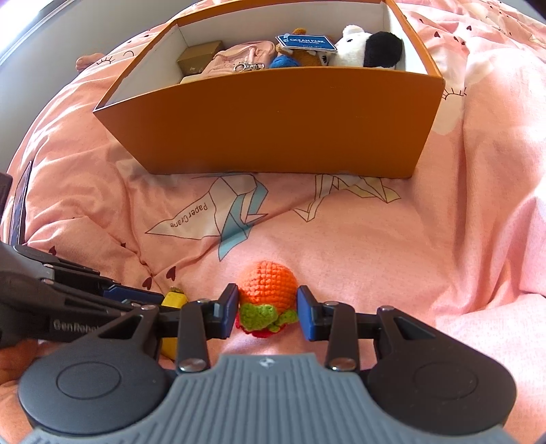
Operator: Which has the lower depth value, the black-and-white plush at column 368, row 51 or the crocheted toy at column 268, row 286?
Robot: crocheted toy
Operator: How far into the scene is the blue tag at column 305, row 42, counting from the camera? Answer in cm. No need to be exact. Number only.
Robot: 22
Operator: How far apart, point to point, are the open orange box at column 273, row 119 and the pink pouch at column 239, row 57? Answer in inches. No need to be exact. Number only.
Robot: 6
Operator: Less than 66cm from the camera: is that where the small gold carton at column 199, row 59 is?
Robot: Yes
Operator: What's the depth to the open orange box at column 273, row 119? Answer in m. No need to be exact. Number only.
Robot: 0.18
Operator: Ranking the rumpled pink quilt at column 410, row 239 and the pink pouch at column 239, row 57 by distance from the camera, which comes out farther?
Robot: pink pouch
